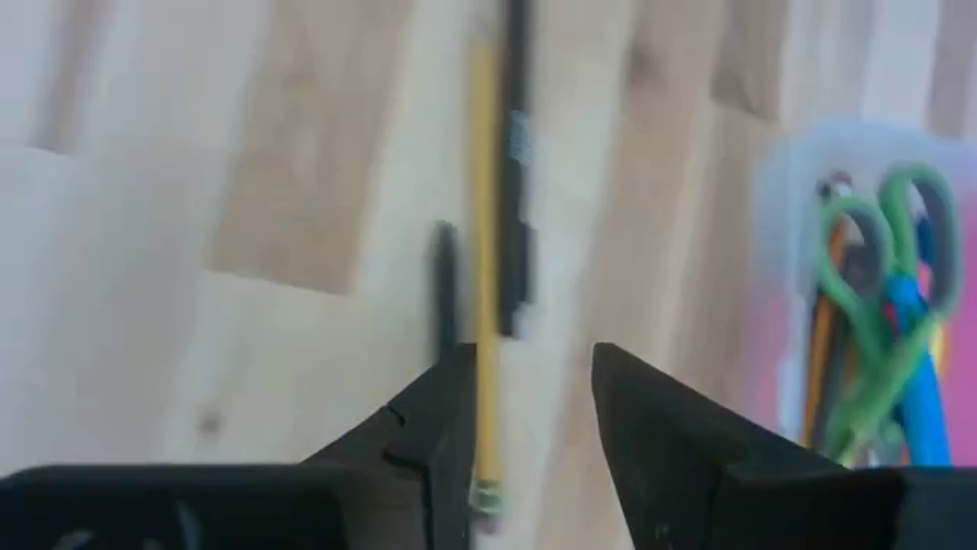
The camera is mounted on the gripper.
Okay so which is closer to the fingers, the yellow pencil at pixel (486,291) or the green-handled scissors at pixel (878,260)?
the yellow pencil
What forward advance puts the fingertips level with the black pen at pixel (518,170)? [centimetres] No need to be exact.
9 cm
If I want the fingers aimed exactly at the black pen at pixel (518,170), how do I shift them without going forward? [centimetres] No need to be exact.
left 0 cm, up 3 cm
